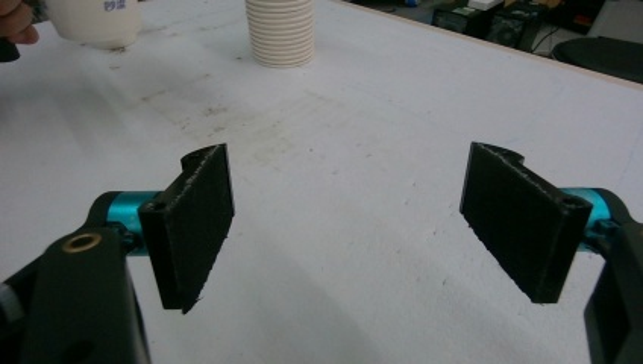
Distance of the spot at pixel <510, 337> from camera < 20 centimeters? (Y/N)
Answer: Y
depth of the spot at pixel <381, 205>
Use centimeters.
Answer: Around 21.5 centimeters
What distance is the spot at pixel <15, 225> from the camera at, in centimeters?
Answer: Around 20.3 centimeters
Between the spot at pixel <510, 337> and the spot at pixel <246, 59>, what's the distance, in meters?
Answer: Around 0.357 meters
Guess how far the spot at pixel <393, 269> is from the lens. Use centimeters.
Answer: Around 18.1 centimeters
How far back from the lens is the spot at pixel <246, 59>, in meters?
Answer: Around 0.379 meters
